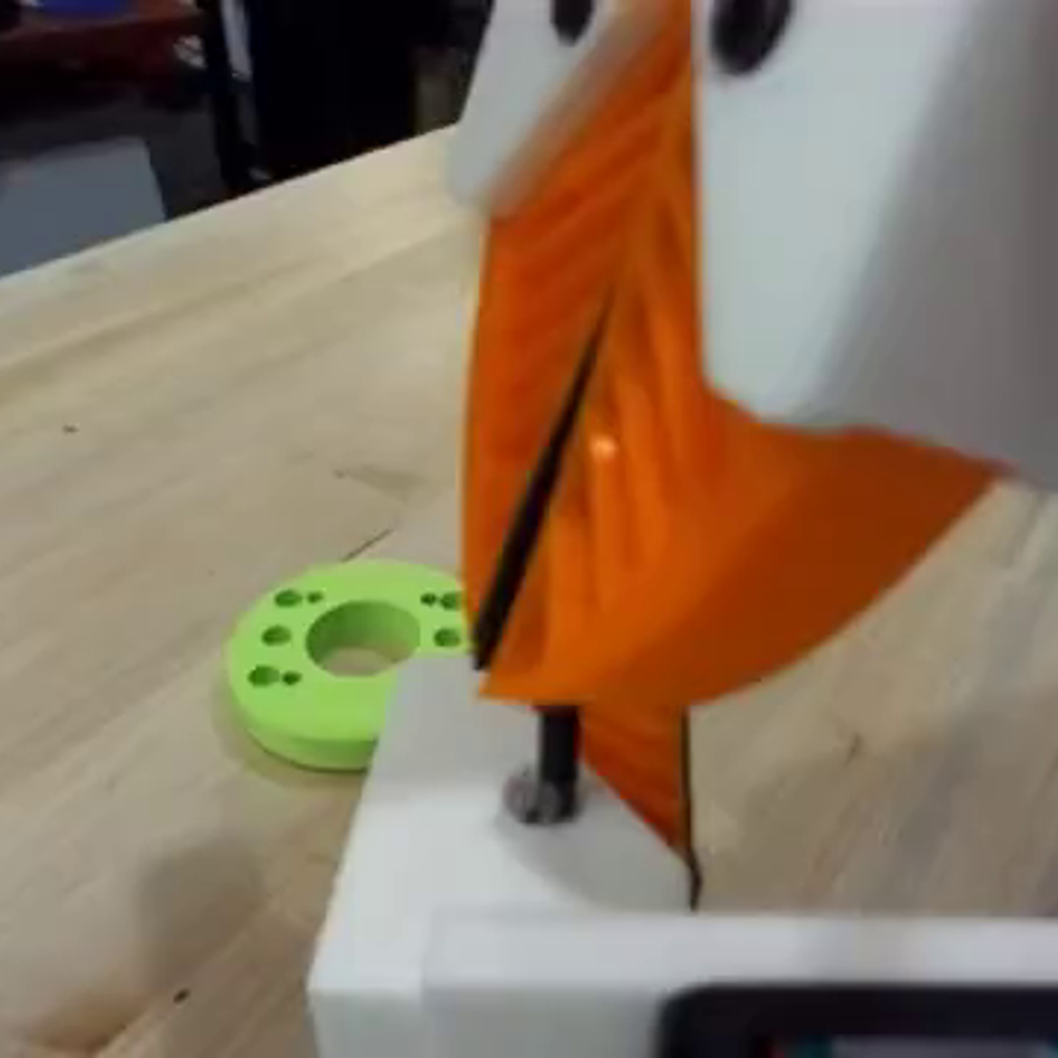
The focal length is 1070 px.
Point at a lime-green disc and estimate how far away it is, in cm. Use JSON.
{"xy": [360, 615], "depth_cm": 38.8}
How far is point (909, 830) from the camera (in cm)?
35.4
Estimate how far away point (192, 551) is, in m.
0.428
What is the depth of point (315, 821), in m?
0.334
